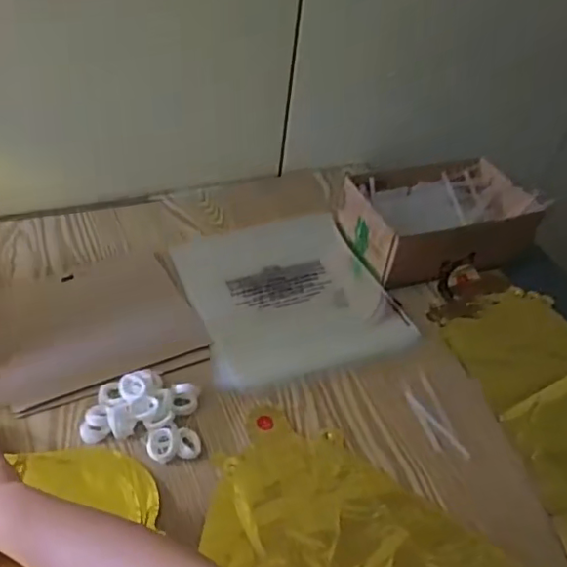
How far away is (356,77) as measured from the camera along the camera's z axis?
49.49 inches

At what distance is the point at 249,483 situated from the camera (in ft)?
1.547

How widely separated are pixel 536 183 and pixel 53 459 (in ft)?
2.869

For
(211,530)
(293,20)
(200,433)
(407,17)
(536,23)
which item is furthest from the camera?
(407,17)

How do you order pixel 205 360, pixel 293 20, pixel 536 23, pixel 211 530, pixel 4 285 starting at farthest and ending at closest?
pixel 536 23 > pixel 293 20 > pixel 4 285 > pixel 205 360 > pixel 211 530

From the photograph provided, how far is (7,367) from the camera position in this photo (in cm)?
63.8

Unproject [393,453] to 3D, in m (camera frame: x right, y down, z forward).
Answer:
(0.096, 0.152, 0.515)

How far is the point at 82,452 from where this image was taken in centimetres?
47.2

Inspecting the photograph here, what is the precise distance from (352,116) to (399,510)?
37.27 inches

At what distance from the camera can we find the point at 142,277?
26.09 inches

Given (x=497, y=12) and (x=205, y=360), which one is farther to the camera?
(x=497, y=12)

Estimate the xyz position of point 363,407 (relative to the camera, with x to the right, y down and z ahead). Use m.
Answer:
(0.074, 0.119, 0.552)

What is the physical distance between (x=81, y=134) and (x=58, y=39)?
0.342ft

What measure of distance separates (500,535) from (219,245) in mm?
420

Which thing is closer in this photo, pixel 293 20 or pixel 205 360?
pixel 205 360

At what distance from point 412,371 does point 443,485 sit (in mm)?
123

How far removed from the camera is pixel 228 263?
2.245 feet

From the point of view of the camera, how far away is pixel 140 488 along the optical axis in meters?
0.449

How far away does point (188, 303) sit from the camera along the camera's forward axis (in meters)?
0.626

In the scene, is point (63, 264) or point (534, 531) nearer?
point (534, 531)

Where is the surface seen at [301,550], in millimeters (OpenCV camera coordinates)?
(14, 209, 434)

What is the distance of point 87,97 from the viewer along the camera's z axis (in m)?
0.731

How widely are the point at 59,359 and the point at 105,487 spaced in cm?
25.8
